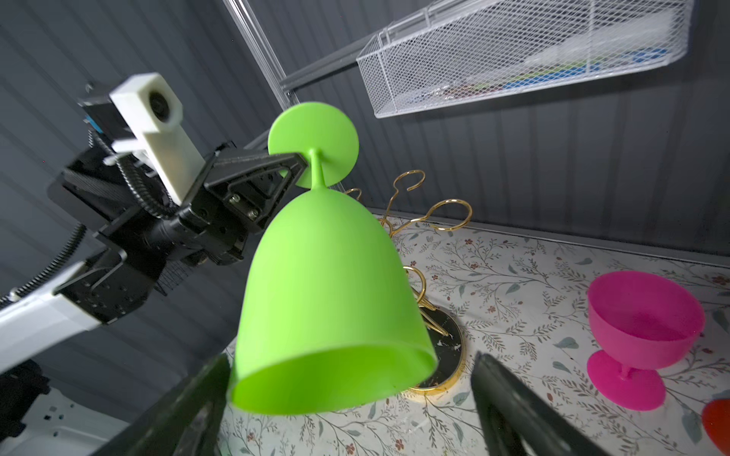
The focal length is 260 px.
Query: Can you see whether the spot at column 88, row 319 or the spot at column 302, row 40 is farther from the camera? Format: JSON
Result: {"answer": "spot at column 302, row 40"}
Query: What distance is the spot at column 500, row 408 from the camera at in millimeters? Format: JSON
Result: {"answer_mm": 80}
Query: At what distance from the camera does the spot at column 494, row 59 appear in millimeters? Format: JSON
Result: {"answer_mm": 364}
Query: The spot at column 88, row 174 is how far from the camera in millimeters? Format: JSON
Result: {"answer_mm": 221}
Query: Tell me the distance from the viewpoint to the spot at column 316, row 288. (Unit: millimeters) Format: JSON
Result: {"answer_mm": 82}
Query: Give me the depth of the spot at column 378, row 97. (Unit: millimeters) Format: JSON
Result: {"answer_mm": 481}
